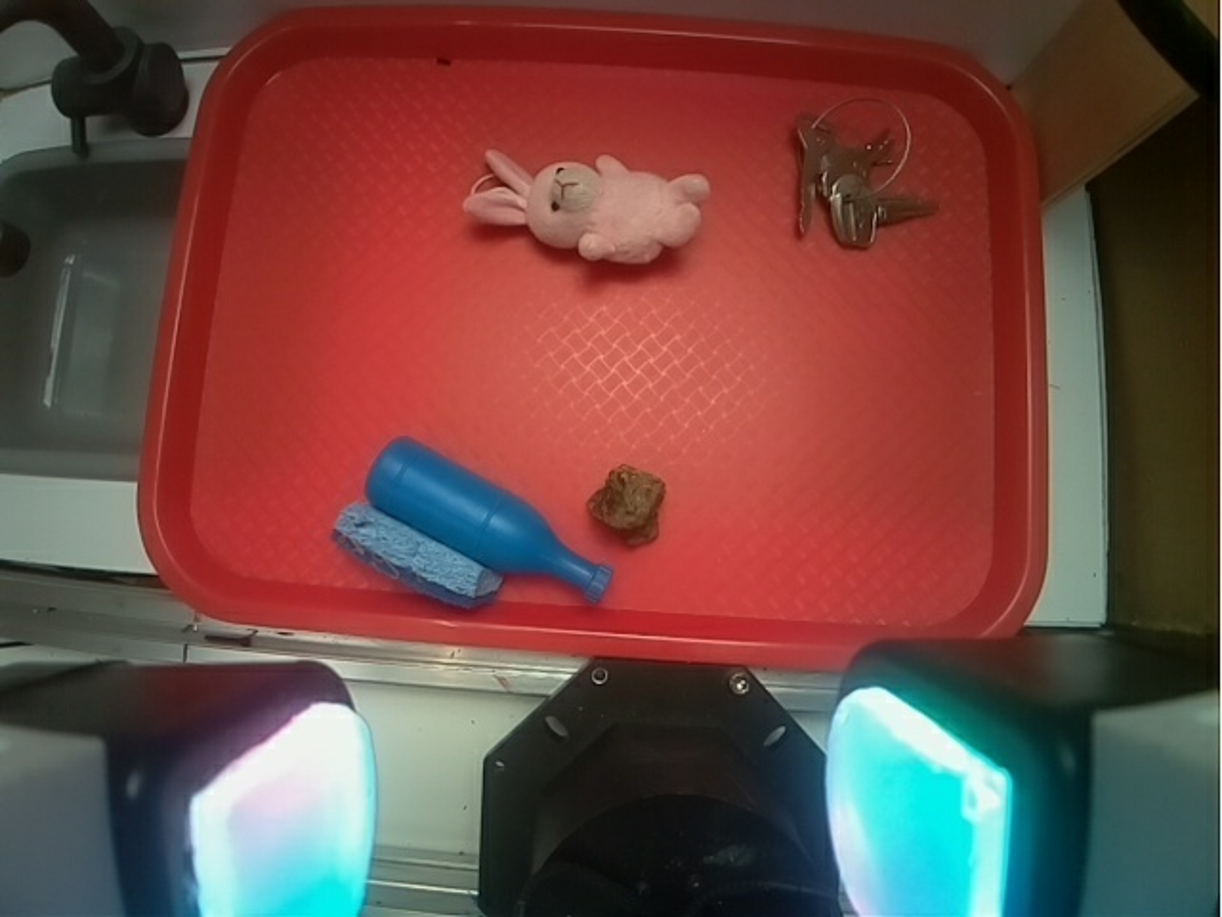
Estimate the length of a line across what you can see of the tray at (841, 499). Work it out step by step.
True size ≈ 41.4 cm
Opposite edges: (164, 304), (1044, 366)
Size in the image = √((1044 - 164)² + (366 - 304)²) = 882 px
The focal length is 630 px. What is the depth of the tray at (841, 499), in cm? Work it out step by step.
Depth = focal length × true size / size in the image = 630 × 41.4 / 882 = 29.6 cm
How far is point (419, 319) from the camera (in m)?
0.30
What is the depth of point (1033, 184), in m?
0.29
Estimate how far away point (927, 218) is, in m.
0.30
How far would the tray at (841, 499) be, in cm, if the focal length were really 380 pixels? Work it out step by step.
Depth = focal length × true size / size in the image = 380 × 41.4 / 882 = 17.8 cm
